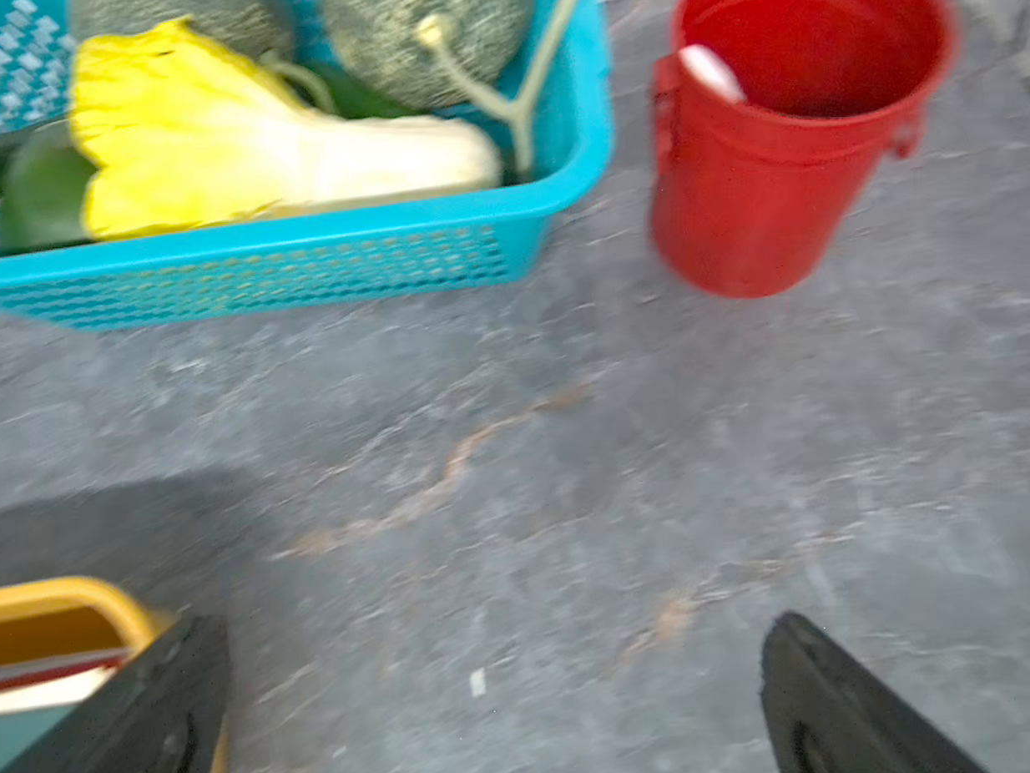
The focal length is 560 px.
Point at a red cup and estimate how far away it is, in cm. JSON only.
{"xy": [765, 208], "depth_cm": 23.3}
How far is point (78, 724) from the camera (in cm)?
6.9
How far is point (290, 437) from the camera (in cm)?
29.6
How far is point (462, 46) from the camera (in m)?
0.295
